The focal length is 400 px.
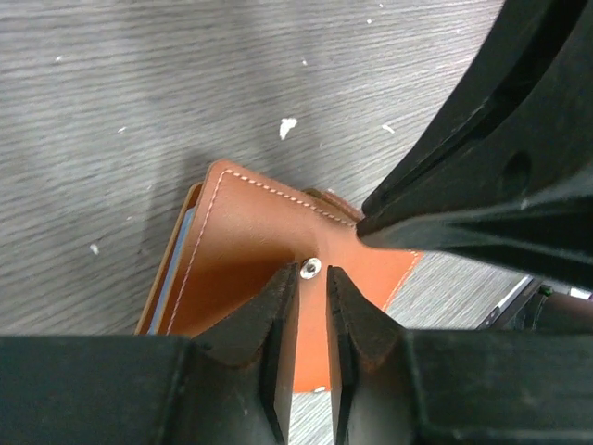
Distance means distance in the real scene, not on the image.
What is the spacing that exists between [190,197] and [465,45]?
19.5 centimetres

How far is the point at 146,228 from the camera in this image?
132 mm

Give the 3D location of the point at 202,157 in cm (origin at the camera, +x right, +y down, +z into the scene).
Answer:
(-3.2, -2.3, 14.1)

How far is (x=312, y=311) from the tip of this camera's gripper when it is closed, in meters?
0.020

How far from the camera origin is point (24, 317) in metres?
0.115

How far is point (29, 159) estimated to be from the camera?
0.360 ft

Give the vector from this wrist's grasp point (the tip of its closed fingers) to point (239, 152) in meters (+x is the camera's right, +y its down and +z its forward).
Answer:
(-0.026, -0.045, 0.000)

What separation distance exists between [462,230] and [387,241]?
0.028 metres

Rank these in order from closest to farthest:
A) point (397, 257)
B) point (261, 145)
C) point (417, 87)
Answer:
1. point (261, 145)
2. point (397, 257)
3. point (417, 87)

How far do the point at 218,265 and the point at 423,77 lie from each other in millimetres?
157

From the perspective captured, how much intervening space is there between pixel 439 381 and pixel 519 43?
6.9 centimetres

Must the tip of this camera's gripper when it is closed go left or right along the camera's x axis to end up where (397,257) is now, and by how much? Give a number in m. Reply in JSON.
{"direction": "right", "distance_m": 0.040}

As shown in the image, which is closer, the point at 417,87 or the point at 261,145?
the point at 261,145

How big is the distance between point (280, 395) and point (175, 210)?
0.245ft

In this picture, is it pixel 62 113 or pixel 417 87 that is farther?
pixel 417 87

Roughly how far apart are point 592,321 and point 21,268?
394 millimetres

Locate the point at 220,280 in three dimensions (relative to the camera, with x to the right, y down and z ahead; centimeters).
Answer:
(-2.4, 1.8, 12.9)

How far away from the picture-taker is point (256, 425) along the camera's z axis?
0.062 m

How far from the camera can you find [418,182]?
10.7cm

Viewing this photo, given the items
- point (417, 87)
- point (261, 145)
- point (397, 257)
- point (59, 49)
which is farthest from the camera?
point (417, 87)

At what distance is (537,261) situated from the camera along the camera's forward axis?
11.3 centimetres

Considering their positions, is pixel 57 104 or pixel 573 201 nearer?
pixel 573 201

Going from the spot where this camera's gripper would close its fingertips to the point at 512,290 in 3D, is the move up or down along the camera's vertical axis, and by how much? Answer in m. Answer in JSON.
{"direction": "down", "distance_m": 0.042}

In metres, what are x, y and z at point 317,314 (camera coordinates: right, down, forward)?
(0.009, 0.037, 0.161)

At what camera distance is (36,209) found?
0.112 m

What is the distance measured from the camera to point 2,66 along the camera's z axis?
0.103m

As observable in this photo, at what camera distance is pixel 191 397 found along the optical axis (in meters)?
0.038
